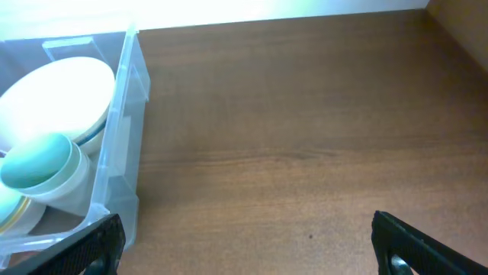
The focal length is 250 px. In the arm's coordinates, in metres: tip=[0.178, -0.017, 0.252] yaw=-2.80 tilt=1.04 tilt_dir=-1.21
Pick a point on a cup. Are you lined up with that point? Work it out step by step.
Cup: at (42, 165)
Where the gripper would land, going straight down: below the image
Error right in the image ≈ -0.249 m
Error up in the image ≈ 0.115 m
Image right, in the arm's axes = (cos(yaw), sin(yaw)) = (cos(-2.80), sin(-2.80)) = (-0.942, -0.335)
Image up, in the arm's axes = (-sin(yaw), cos(yaw)) = (0.335, -0.942)
Move = error right * image right + error up * image up = -0.249 * (-0.942, -0.335) + 0.115 * (0.335, -0.942) = (0.273, -0.025) m
New position = tip + move = (0.178, -0.017) + (0.273, -0.025) = (0.451, -0.042) m
Length of the move = sqrt(0.273^2 + (-0.025)^2) = 0.274 m
Lined up (within 0.02 m)? 0.274 >= 0.02, so no
